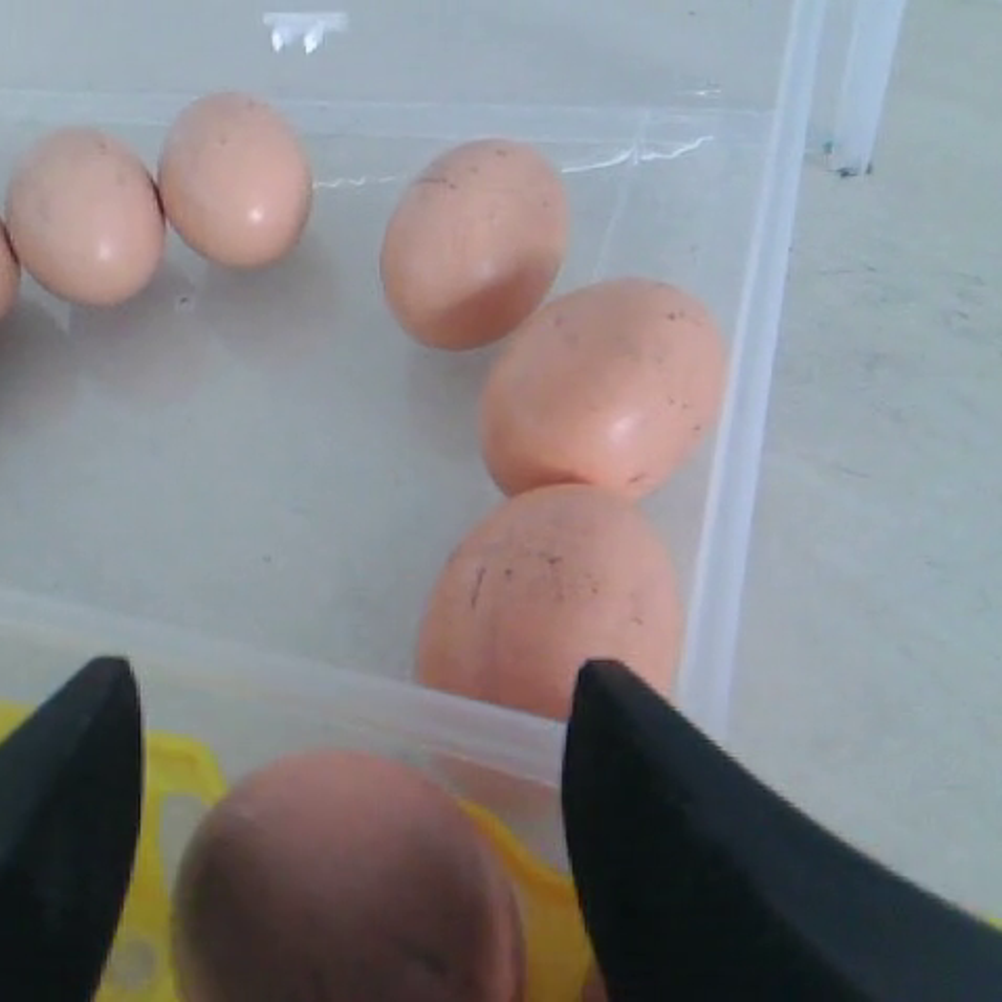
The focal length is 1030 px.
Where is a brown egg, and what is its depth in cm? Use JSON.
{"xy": [349, 887], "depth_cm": 11.3}
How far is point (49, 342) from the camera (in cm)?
30.6
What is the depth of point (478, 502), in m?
0.239
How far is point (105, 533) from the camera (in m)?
0.252
